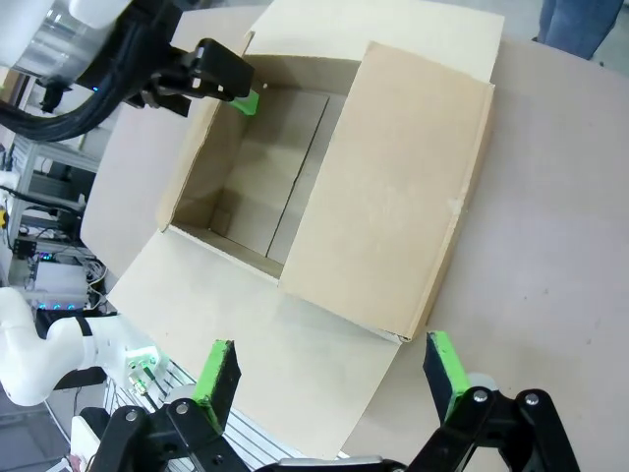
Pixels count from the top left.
What depth does the camera see point (433,120) at? Report lengths in cm. Answer: 28.5 cm
What depth does the camera see point (48,180) at? Report lengths in cm. Answer: 184.3 cm
What depth does the camera see point (446,129) at? Report lengths in cm. Answer: 28.3 cm
